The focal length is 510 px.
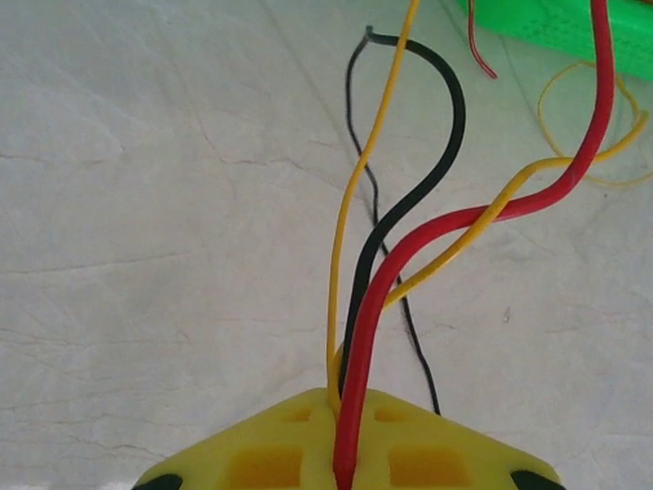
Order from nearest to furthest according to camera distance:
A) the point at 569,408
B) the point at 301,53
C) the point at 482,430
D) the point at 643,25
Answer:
the point at 643,25, the point at 301,53, the point at 482,430, the point at 569,408

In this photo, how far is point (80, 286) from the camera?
239 millimetres

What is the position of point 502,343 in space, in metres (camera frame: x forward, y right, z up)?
(0.308, 0.108, -0.060)

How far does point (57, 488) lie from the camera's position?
0.763ft

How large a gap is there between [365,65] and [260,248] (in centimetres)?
12.2

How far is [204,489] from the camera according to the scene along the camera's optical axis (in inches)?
2.43

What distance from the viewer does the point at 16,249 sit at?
23.1cm

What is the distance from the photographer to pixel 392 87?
29.2cm

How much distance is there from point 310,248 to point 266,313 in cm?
4.2

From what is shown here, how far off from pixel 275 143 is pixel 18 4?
0.135 m

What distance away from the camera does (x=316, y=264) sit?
27.4 centimetres

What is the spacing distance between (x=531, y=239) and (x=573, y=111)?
0.096m

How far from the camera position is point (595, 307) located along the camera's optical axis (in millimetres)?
332

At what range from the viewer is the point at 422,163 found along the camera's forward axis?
0.973 ft

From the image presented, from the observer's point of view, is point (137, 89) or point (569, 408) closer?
point (137, 89)

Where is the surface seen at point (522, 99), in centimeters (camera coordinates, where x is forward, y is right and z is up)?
(32.1, 12.7, 9.4)

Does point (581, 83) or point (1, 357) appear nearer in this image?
point (1, 357)
